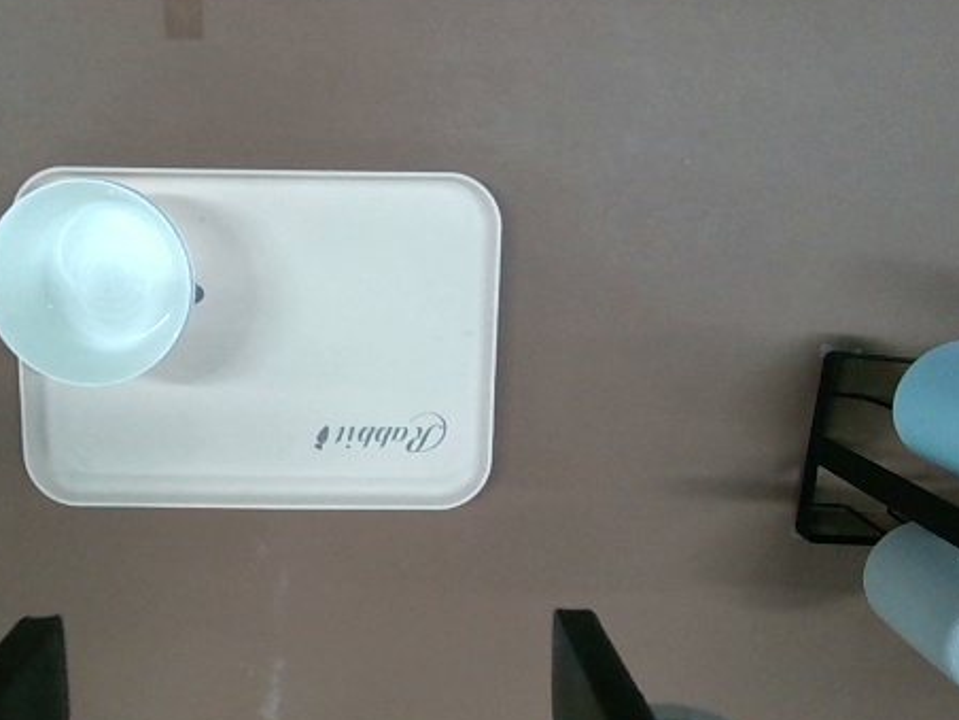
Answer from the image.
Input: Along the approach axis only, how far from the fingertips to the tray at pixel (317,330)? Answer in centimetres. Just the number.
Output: 37.1
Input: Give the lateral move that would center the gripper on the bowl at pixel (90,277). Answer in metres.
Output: left: 0.161
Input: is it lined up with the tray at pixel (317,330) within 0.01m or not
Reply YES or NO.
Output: NO
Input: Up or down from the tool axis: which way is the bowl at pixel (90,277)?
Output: up
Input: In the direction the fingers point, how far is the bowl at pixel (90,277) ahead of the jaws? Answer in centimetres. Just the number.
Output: 35.2
